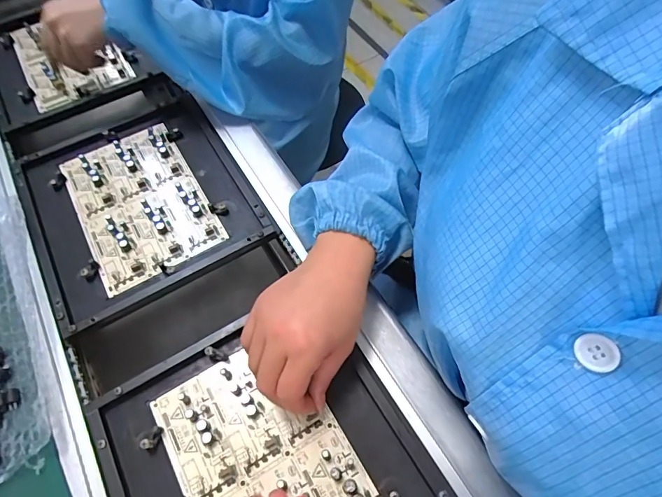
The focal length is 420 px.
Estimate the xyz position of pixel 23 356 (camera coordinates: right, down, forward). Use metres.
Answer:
(-0.285, 0.100, 0.389)

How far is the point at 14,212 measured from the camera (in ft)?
1.51

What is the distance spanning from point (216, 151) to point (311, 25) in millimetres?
194

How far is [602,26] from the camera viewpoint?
0.19 m

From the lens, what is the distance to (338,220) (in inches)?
14.16

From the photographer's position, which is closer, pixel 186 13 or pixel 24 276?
pixel 24 276

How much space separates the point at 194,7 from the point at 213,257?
1.020 feet

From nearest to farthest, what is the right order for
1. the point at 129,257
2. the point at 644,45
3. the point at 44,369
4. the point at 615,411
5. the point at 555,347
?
the point at 644,45
the point at 615,411
the point at 555,347
the point at 44,369
the point at 129,257

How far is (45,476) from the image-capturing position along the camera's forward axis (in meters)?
0.35

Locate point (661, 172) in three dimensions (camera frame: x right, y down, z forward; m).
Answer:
(0.136, -0.031, 0.172)

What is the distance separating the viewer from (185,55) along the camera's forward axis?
514mm

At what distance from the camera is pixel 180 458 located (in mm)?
357

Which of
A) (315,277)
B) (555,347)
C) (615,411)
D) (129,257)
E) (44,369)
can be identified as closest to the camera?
(615,411)

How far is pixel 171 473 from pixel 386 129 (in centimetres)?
36.9

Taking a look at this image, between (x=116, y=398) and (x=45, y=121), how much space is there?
1.367 feet

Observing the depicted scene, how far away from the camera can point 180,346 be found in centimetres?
53.5

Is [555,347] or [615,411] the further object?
[555,347]

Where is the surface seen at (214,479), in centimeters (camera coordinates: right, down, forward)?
(-9.7, 19.1, 34.8)

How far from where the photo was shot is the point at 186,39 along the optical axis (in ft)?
1.67

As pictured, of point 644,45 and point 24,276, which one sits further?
point 24,276

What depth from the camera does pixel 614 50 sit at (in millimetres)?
189

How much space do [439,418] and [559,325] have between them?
17.1cm

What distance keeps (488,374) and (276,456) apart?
201 millimetres
